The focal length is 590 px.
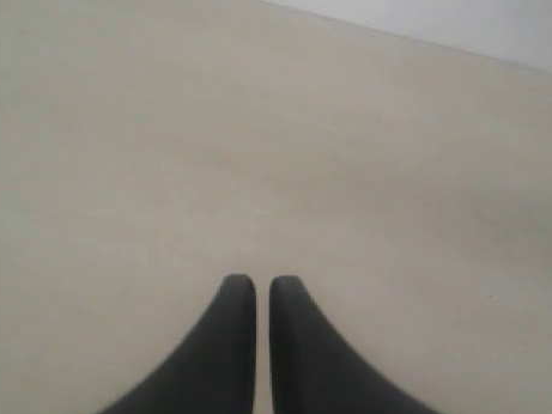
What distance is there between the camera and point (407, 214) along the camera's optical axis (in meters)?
0.36

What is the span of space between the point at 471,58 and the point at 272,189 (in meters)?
0.30

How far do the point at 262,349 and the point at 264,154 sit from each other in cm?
14.8

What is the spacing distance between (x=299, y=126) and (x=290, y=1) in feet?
0.68

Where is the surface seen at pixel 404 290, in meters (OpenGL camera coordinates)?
(0.067, -0.043, -0.312)

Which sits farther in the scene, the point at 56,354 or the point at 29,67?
the point at 29,67

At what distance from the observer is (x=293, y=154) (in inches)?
15.17

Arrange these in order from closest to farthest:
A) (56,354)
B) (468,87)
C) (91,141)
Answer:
(56,354), (91,141), (468,87)

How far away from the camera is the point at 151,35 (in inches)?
18.67

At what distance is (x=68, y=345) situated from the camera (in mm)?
249

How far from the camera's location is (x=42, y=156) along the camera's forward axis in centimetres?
33.2

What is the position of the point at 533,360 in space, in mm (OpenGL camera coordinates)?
(125, -74, -294)

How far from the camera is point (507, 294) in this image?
326mm

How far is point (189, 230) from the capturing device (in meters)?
0.31

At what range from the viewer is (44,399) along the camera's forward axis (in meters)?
0.23

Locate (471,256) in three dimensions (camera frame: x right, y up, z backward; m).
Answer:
(0.112, -0.028, -0.345)

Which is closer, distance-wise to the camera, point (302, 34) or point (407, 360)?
point (407, 360)

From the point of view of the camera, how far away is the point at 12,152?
33.0cm

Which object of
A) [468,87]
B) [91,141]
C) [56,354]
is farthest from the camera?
[468,87]

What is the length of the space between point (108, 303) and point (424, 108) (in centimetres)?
30.5

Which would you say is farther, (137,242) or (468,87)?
(468,87)

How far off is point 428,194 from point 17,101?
0.27 m

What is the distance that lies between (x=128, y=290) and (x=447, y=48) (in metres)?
0.41
